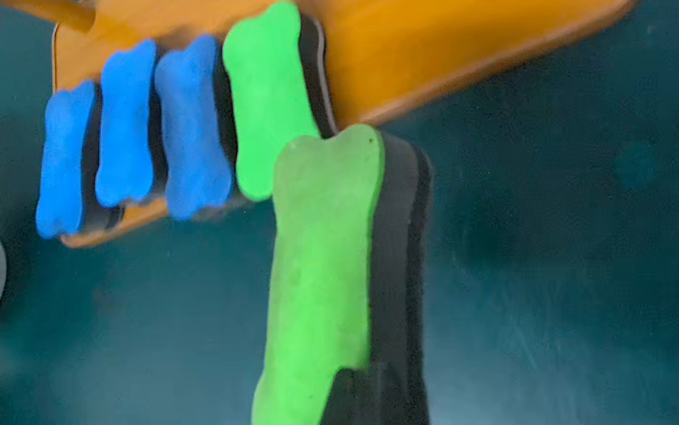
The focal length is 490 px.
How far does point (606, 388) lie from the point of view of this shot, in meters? 0.157 meters.
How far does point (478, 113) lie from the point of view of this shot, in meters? 0.178 meters.
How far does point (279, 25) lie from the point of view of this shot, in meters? 0.187 meters.
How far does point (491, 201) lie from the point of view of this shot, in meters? 0.174 meters.
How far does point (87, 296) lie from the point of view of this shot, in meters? 0.266 meters.
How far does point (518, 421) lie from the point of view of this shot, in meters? 0.168 meters.
